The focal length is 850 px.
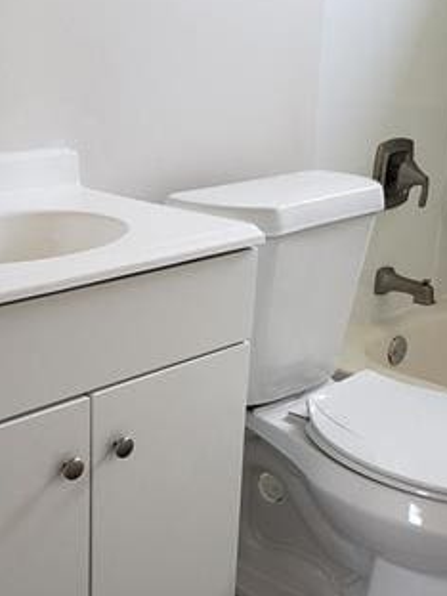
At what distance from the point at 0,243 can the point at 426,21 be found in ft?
4.31

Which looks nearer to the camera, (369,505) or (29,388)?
(29,388)

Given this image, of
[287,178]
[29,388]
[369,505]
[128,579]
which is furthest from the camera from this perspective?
[287,178]

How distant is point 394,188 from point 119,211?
1.04m

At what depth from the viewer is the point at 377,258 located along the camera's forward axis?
7.19 ft

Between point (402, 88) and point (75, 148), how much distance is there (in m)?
0.97

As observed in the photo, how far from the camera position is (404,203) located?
2.21 metres

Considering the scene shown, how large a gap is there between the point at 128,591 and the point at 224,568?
0.21 metres

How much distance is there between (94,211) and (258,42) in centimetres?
62

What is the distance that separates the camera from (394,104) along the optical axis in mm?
2098

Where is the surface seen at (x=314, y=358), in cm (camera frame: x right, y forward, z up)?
(17, 159, -11)

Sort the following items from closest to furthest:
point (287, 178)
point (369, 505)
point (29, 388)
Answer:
point (29, 388)
point (369, 505)
point (287, 178)

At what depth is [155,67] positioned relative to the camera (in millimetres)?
1538

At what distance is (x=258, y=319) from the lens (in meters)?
1.46

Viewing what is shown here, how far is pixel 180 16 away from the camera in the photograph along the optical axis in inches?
61.2

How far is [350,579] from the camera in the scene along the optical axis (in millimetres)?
1649

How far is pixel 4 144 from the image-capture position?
134 cm

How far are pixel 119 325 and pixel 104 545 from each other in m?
0.30

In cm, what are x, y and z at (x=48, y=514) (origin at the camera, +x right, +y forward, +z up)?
(-21, 101, -26)

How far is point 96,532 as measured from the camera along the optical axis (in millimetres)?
1082

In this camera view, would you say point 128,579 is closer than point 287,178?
Yes

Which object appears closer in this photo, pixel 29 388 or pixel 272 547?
pixel 29 388

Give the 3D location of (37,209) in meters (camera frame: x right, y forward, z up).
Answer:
(-0.28, 1.27, 0.13)
